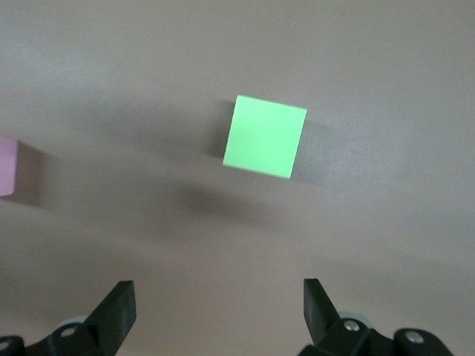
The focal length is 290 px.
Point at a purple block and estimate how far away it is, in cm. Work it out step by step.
Position in the image: (9, 144)
Edges: (9, 139), (9, 194)
Size in the image = 194 - 139 = 55 px
Physical size ≈ 6.5 cm
Distance from the camera = focal length · physical size / size in the image = 290 · 6.5 / 55 = 34.3 cm
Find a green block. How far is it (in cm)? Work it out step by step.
Position in the image: (266, 127)
Edges: (257, 171), (272, 102)
Size in the image = √((272 - 257)² + (171 - 102)²) = 71 px
Physical size ≈ 6.0 cm
Distance from the camera = focal length · physical size / size in the image = 290 · 6.0 / 71 = 24.5 cm
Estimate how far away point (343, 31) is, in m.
0.289
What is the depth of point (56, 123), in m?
0.320
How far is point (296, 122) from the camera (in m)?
0.242
